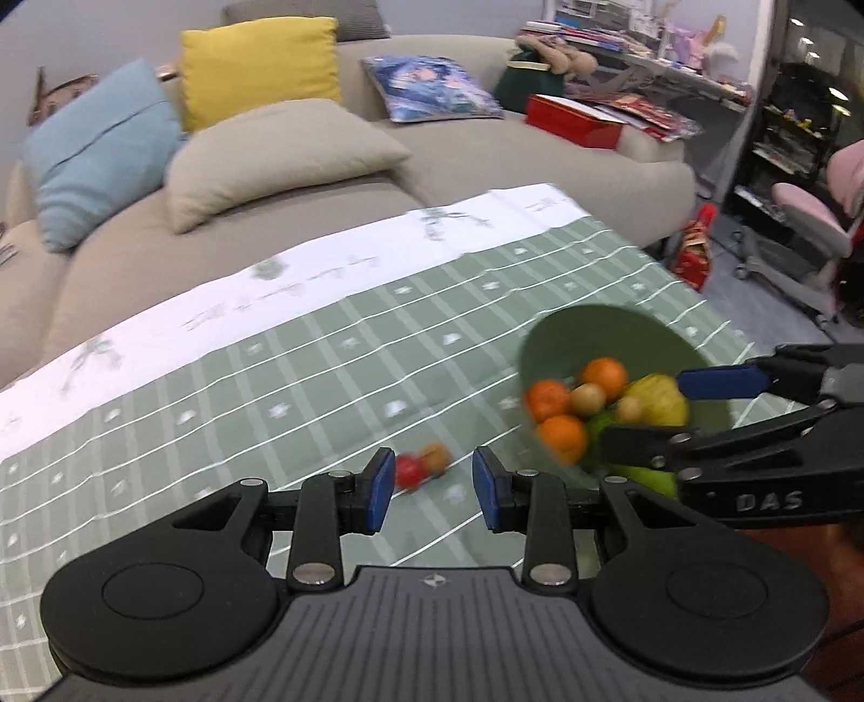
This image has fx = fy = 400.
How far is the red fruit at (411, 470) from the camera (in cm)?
32.0
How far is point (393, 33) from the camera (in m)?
1.067
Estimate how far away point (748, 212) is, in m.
1.628
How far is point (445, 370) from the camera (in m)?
0.395
